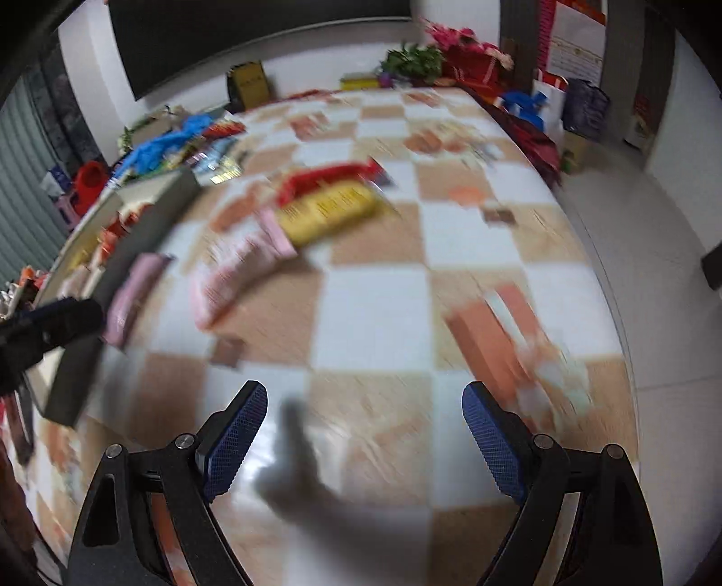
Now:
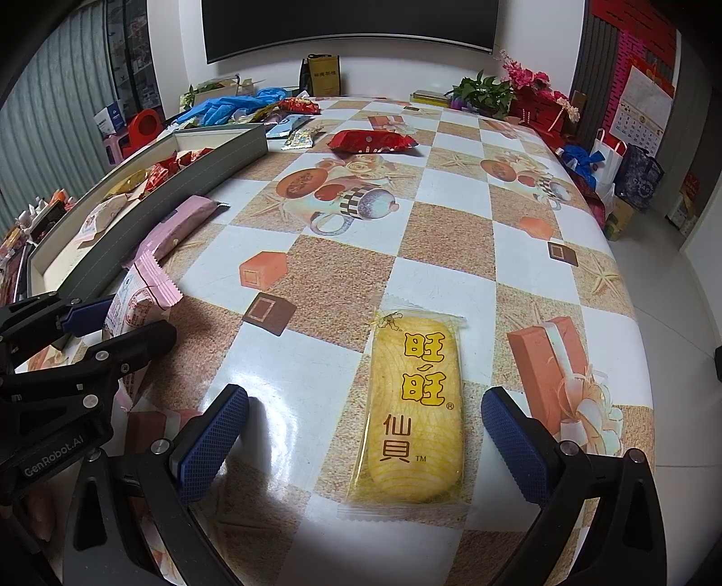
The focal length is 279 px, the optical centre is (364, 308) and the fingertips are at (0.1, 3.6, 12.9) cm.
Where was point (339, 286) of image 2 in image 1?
[281, 312]
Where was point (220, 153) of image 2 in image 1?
[156, 205]
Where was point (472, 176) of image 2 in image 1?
[396, 160]
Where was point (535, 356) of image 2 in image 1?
[478, 332]
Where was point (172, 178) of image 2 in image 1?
[121, 241]
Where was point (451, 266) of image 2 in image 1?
[381, 262]
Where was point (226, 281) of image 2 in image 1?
[187, 332]
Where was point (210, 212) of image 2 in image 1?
[158, 267]
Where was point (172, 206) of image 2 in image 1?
[125, 269]
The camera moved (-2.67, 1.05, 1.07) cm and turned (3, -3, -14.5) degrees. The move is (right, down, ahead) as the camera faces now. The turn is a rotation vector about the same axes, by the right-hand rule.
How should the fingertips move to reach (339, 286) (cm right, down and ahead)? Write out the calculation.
Same point in image 1: (281, 312)
Lens distortion: small
Corrected for the turn = (281, 312) rotated by (-3, 3, 14.5) degrees = (296, 308)
Parallax in x = 296 - 339 = -43 px
Pixels from centre = 296 - 364 = -68 px
Depth = (focal length * move right - pixels from centre * move ahead) / parallax = (279 * (-2.67) - (-68) * 1.07) / (-43) = (-744.93 - (-72.76)) / (-43) = -672.17 / (-43) = 15.6 cm
Right of the camera = (x - centre x) * depth / focal length = (339 - 364) * 15.6 / 279 = -1.4 cm
Down from the camera = (y - centre y) * depth / focal length = (286 - 308) * 15.6 / 279 = -1.2 cm
Offset = (right, down, depth) - fingertips = (-1.4, -1.2, 15.6) - (0.1, 3.6, 12.9) = (-1.5, -4.8, 2.7) cm
Between the fingers? no
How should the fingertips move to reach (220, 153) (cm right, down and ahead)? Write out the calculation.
Same point in image 1: (156, 205)
Lens distortion: too large to triangulate
Depth: about 20.1 cm
Right of the camera: about -13.1 cm
Down from the camera: about -14.1 cm
Offset = (right, down, depth) - fingertips = (-13.1, -14.1, 20.1) - (0.1, 3.6, 12.9) = (-13.2, -17.7, 7.2) cm
Between the fingers? no
